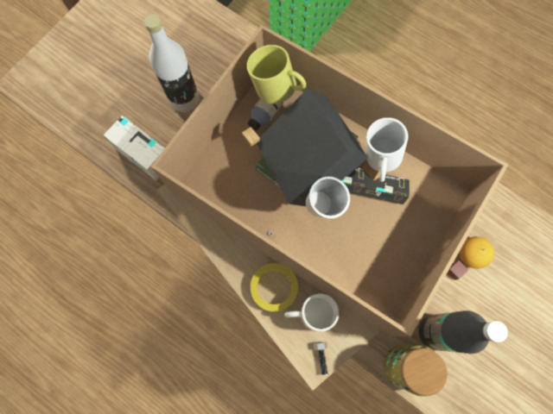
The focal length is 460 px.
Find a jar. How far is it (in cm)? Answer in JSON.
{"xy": [416, 369], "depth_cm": 85.1}
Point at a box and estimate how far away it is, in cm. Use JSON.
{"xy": [309, 147], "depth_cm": 94.5}
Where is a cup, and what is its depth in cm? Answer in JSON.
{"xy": [327, 198], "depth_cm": 96.5}
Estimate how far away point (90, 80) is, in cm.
118.8
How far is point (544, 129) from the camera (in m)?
2.137
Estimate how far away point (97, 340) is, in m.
1.911
